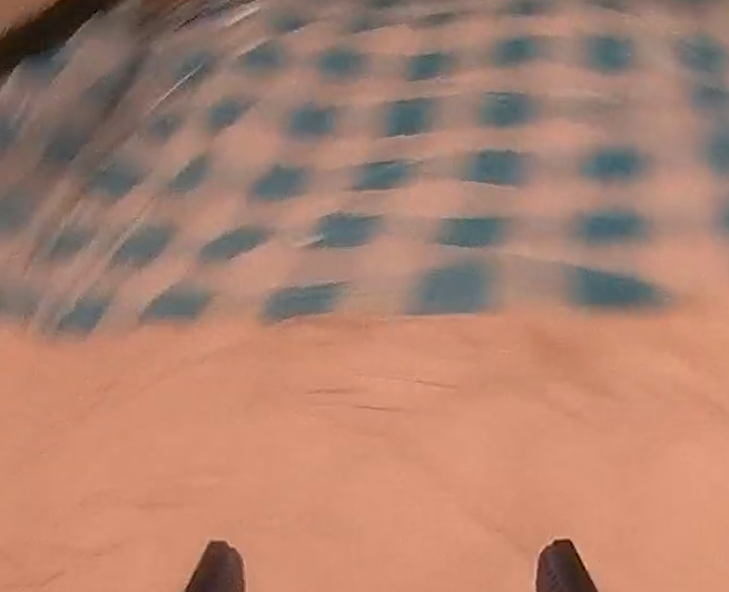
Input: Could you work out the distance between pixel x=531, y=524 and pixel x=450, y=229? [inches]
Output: 12.5 in.
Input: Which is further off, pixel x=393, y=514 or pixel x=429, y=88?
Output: Pixel x=429, y=88.
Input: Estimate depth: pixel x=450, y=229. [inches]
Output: 21.2 in.
